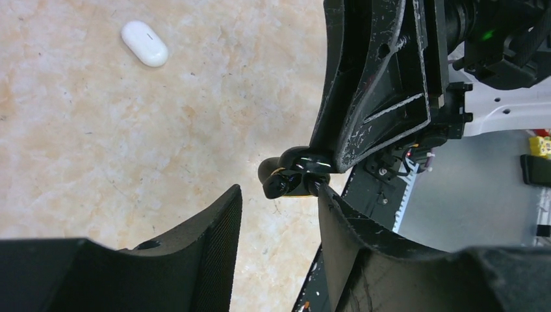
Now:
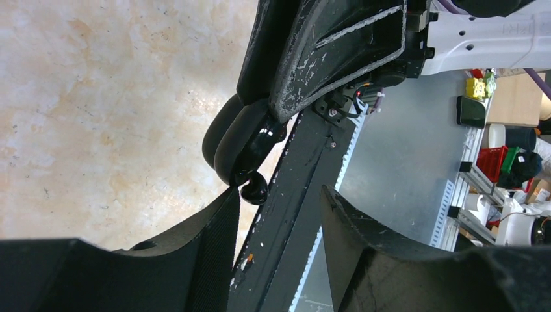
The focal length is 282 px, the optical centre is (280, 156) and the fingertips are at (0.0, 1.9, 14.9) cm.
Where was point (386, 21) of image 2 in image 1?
[413, 103]
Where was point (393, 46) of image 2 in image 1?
[421, 119]
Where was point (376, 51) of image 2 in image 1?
[409, 123]
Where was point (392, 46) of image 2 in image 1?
[420, 119]
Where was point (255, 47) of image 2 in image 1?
[321, 123]
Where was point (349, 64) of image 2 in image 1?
[389, 132]
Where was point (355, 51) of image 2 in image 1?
[393, 123]
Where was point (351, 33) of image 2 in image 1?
[388, 112]
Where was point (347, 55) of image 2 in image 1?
[387, 126]
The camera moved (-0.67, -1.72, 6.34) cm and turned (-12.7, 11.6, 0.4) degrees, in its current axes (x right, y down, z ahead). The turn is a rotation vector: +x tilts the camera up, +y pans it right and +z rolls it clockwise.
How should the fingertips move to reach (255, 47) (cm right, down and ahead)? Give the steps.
Same point in image 1: (321, 123)
Lens distortion: too large to triangulate
Estimated depth ≈ 13.0 cm
Right of the camera = (x − centre x) × depth / focal length = (255 − 280) × 13.0 / 282 = -1.2 cm
Down from the camera = (y − centre y) × depth / focal length = (47 − 156) × 13.0 / 282 = -5.0 cm
From the fingertips = (right, down, depth) − fingertips = (-1.2, -5.0, 13.0) − (0.0, 1.9, 14.9) = (-1.2, -6.9, -1.9) cm
Would closing now pinch that exact spot? no
